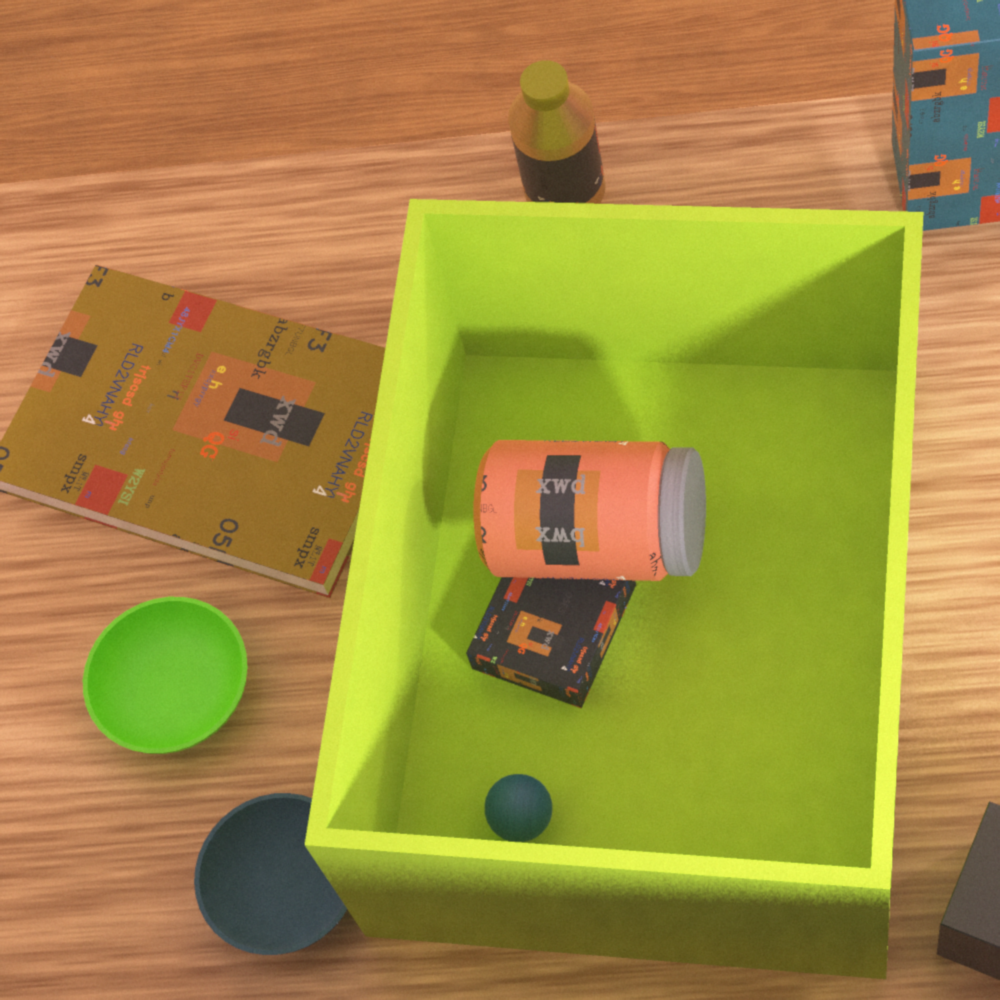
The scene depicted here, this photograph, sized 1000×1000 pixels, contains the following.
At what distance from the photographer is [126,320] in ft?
5.084

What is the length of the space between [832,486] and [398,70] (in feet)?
4.373

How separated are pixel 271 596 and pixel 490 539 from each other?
7.28 inches

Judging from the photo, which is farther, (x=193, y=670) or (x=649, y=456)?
(x=193, y=670)

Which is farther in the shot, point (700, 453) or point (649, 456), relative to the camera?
point (700, 453)

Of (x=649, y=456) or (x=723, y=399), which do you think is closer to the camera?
(x=649, y=456)

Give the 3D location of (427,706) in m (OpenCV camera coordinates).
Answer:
(-0.044, 0.126, 1.416)

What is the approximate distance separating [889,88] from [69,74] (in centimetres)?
94.2

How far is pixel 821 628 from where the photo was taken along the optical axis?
4.604 feet

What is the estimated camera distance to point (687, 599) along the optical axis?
56.06 inches

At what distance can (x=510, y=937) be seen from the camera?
1323mm

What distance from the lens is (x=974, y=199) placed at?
149.1cm

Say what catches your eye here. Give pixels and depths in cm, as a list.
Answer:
- bowl (165, 675): 144.8 cm
- bottle (555, 138): 148.3 cm

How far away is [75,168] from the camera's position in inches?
104.18

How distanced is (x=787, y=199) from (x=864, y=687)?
0.352m

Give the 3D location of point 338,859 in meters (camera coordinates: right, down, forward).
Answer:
(-0.085, 0.189, 1.225)

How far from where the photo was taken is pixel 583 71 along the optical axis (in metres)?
2.610

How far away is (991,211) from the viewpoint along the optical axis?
4.937ft
